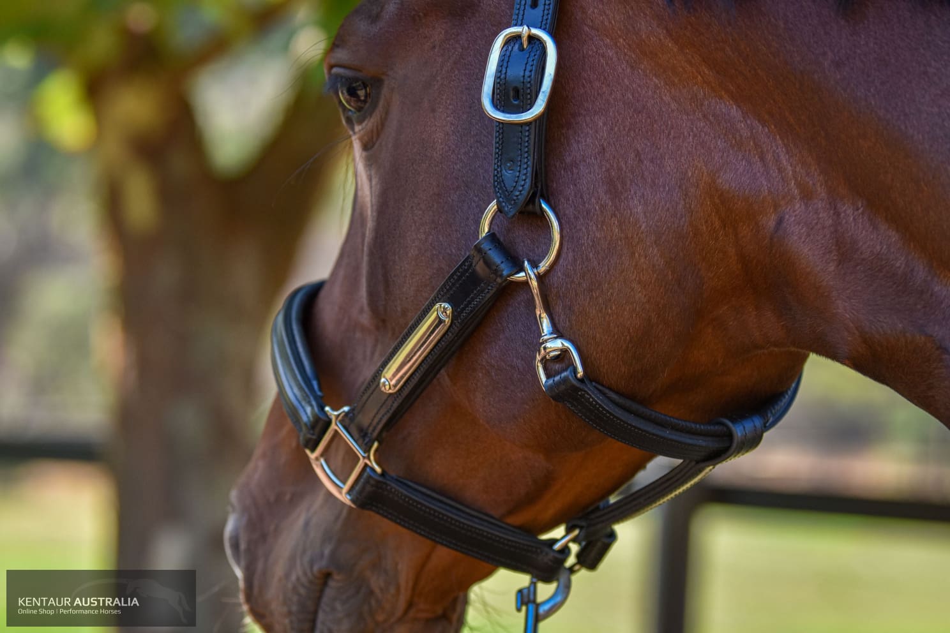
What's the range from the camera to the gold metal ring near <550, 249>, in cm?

Roughly 86.9 centimetres.

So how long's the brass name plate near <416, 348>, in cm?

Roughly 7.1 centimetres.

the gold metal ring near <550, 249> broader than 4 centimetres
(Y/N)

Y.

